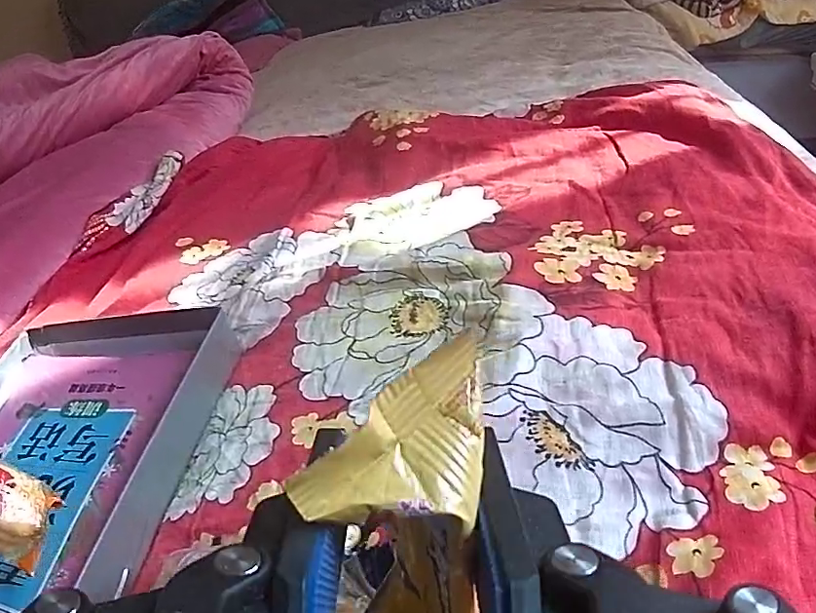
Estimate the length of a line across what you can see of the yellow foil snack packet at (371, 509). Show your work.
Actual size ≈ 2.8 cm
Edges: (297, 509), (477, 509)
Size in pixels = 477 - 297 = 180 px
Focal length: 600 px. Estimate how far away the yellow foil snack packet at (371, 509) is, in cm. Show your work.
Distance = focal length · actual size / size in pixels = 600 · 2.8 / 180 = 9.3 cm
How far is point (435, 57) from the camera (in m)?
1.097
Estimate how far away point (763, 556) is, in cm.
18.4
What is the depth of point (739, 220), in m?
0.368
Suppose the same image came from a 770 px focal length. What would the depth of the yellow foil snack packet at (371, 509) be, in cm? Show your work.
Distance = focal length · actual size / size in pixels = 770 · 2.8 / 180 = 12.0 cm
